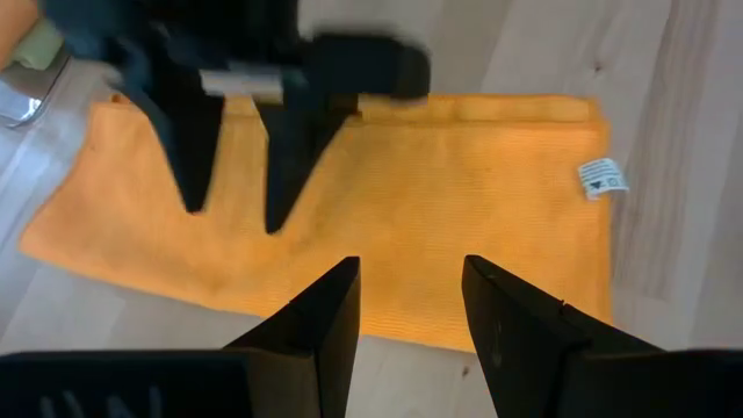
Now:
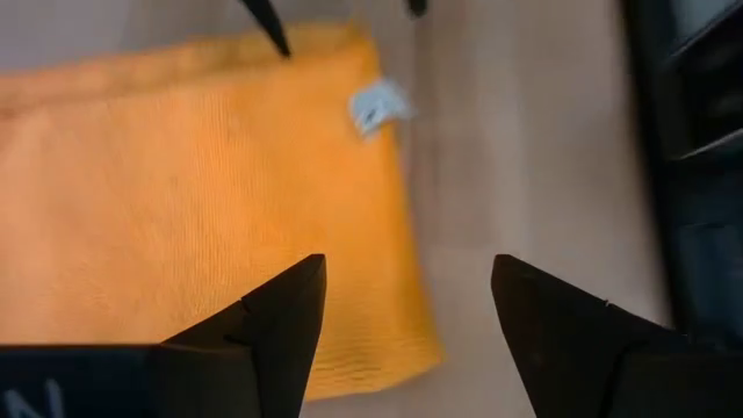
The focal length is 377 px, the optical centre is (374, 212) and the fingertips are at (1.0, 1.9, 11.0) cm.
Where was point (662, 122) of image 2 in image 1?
out of view
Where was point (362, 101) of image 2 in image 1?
[591, 171]
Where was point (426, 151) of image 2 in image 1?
[627, 219]
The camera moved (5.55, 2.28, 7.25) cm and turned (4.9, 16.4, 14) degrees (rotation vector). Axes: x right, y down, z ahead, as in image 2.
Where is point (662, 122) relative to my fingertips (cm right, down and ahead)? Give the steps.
In image 1: out of view, so can't triangulate
Depth by eye ≈ 14.8 cm
Right of the camera ≈ 11.5 cm
Down from the camera ≈ -3.6 cm
From the fingertips = (right, down, depth) − fingertips = (11.5, -3.6, 14.8) − (1.0, 1.9, 11.0) = (10.5, -5.5, 3.8) cm
Is that point where the fingertips would close? no
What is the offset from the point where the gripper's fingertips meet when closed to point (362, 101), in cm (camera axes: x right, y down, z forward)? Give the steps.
In image 1: (591, 171)
Lens distortion: small
Without the rotation = (591, 171) rotated by (-4.9, -16.4, -14) degrees = (454, 173)
Shift in x = 454 − 362 = 92 px
Pixels from centre = 454 − 374 = 80 px
Depth = (focal length × move right − pixels from centre × move ahead) ÷ shift = (377 × 5.55 − 80 × 7.25) ÷ 92 = (2092.35 − 580) ÷ 92 = 1512.35 ÷ 92 = 16.4 cm
Right of the camera = (x − centre x) × depth ÷ focal length = (362 − 374) × 16.4 ÷ 377 = -0.5 cm
Down from the camera = (y − centre y) × depth ÷ focal length = (101 − 212) × 16.4 ÷ 377 = -4.8 cm
From the fingertips = (right, down, depth) − fingertips = (-0.5, -4.8, 16.4) − (1.0, 1.9, 11.0) = (-1.5, -6.7, 5.4) cm
Is that point where the fingertips would close? no
